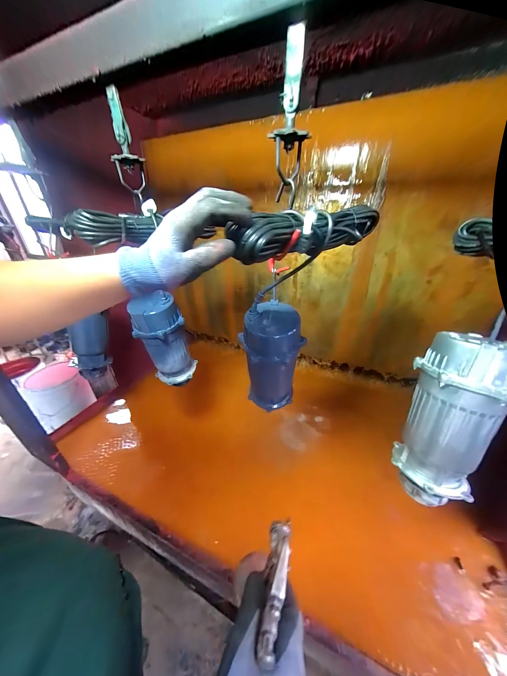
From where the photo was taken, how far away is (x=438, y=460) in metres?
0.448

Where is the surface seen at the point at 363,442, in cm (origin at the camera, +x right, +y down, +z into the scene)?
(58.0, 55.1, 116.8)

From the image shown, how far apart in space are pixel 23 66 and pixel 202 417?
4.513 feet

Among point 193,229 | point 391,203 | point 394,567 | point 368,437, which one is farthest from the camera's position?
point 368,437

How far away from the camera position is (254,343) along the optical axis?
0.529 metres

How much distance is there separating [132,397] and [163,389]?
202 mm

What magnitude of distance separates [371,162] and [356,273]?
464mm

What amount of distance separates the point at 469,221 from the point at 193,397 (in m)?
1.466

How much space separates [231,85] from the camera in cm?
94.4

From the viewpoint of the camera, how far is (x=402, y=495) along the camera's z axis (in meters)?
0.951

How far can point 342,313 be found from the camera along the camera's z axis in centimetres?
124.6

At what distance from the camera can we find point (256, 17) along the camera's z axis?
0.319m

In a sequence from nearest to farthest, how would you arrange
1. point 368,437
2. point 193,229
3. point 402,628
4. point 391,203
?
point 193,229, point 402,628, point 391,203, point 368,437

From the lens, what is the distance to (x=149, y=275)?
0.901 ft

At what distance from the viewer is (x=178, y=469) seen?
1.113m

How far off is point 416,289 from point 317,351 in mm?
635

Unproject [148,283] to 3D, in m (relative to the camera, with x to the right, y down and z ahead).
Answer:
(-0.134, -0.070, 0.283)

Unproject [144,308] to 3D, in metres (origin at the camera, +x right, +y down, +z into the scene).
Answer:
(-0.313, -0.085, 0.632)

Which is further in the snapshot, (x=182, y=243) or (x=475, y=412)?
(x=475, y=412)

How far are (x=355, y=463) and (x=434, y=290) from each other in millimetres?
916

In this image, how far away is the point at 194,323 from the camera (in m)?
1.720

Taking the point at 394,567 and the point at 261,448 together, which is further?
the point at 261,448

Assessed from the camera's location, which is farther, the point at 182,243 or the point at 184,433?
the point at 184,433
